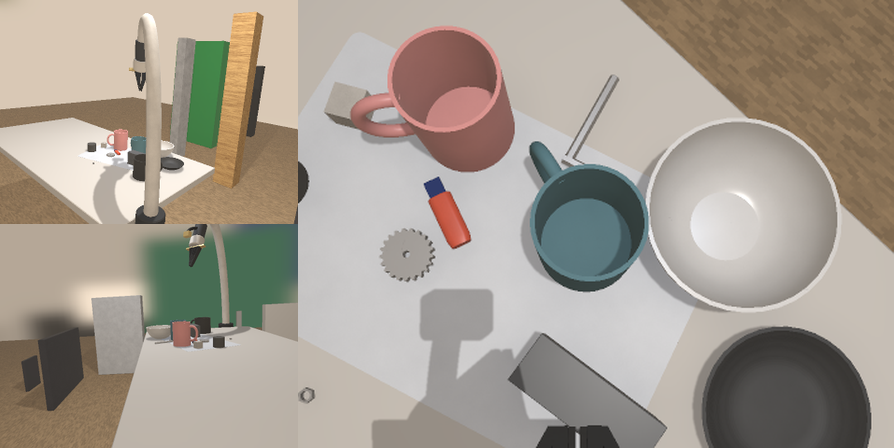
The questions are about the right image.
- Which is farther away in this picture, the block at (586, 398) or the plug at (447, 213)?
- the plug
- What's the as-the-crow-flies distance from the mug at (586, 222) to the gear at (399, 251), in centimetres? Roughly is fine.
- 14 centimetres
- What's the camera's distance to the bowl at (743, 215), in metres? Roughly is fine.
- 0.48 metres
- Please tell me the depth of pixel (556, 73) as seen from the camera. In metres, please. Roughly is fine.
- 0.50 metres
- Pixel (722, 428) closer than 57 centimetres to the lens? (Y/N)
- Y
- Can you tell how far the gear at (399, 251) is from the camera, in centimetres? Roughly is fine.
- 46 centimetres
